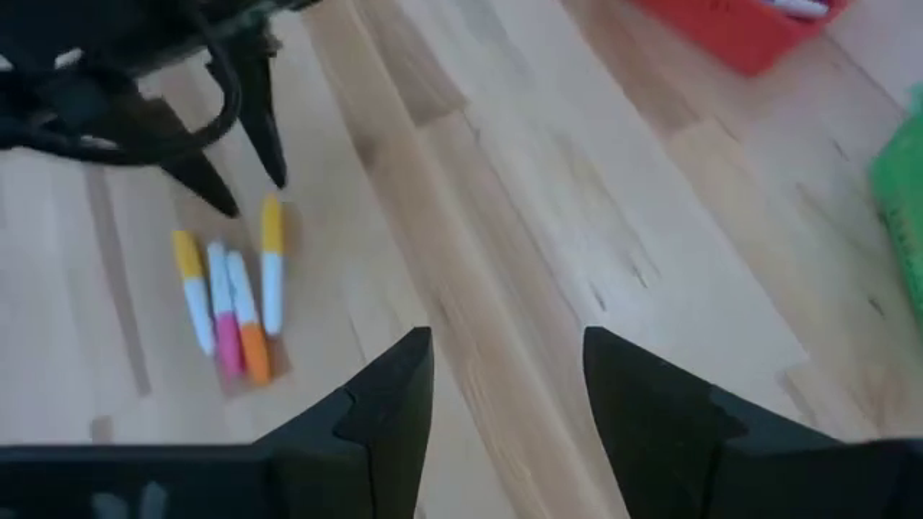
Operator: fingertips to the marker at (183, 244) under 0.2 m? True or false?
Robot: false
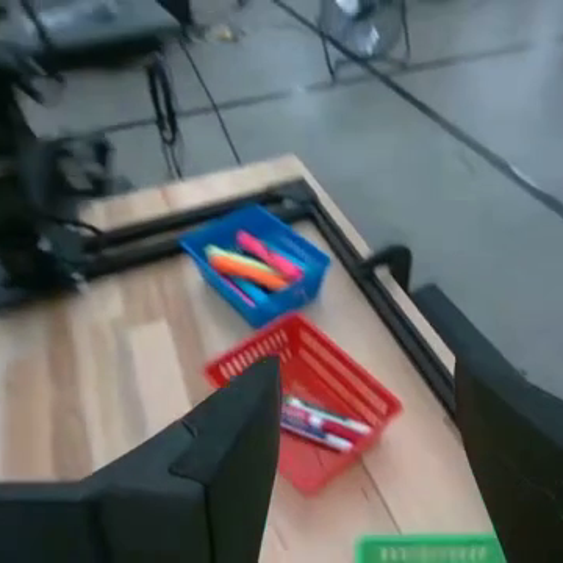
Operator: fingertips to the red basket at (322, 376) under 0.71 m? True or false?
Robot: true
